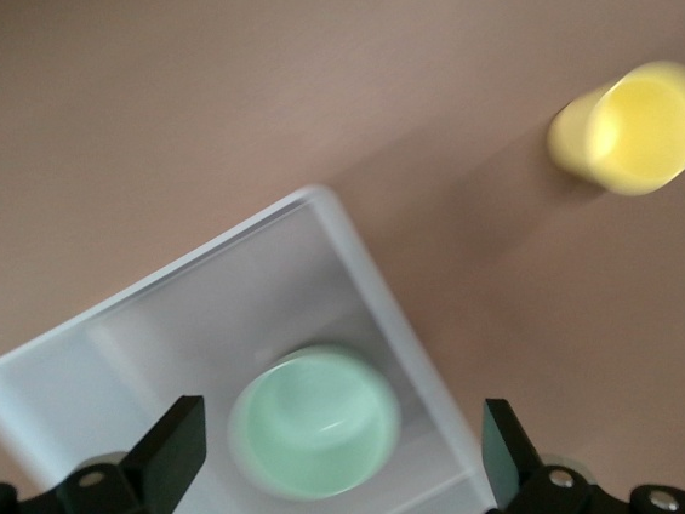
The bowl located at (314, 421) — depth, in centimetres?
Its depth is about 41.4 centimetres.

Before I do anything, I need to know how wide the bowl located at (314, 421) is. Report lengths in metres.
0.156 metres or so.

